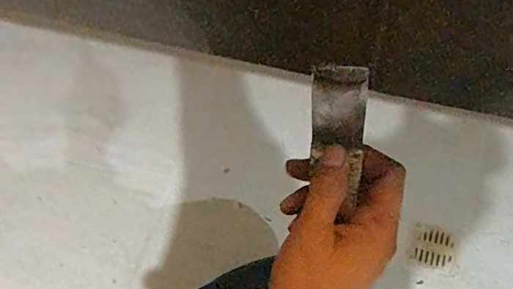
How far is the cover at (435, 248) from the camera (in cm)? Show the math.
Endpoints: (411, 247), (456, 247)
Actual span ≈ 8.5 cm
Span in the image = 456 − 411 = 45 px
Focal length ≈ 460 px
Depth = focal length × actual span ÷ span in the image = 460 × 8.5 ÷ 45 = 86.9 cm
